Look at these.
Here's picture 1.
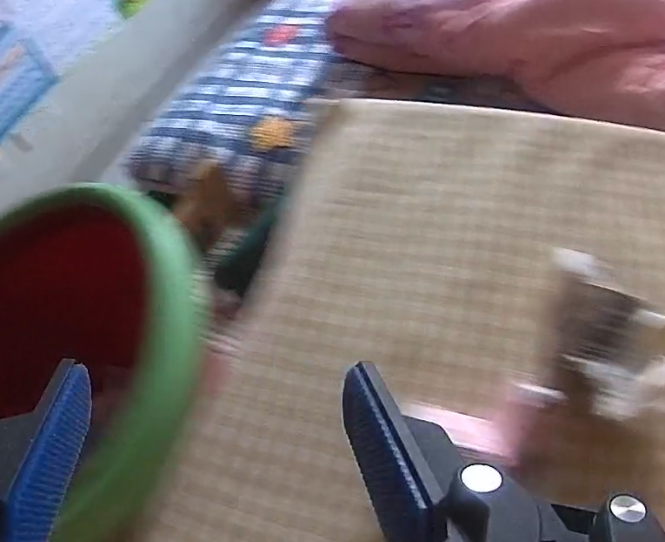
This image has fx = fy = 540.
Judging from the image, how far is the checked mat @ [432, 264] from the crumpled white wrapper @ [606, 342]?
approx. 10.3 centimetres
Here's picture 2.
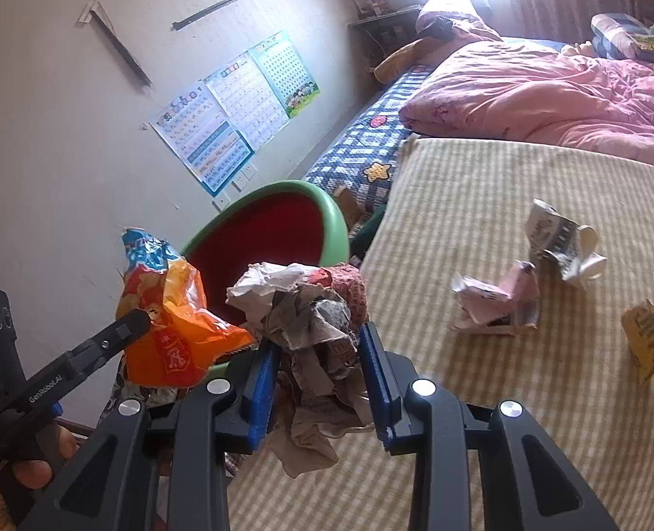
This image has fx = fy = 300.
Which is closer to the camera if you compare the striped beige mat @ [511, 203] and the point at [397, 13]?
the striped beige mat @ [511, 203]
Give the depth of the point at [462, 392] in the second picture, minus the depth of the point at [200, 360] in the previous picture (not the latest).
-5.5 centimetres
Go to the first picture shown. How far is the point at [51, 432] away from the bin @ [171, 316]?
approx. 14.3 centimetres
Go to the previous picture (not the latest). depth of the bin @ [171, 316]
approx. 22.5 centimetres
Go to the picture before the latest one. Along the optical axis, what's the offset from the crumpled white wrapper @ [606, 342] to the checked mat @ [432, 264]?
approx. 6.8 centimetres
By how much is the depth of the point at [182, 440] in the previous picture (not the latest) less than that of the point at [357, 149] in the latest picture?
78.2 centimetres
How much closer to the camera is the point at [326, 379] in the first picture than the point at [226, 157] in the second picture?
130.6 centimetres
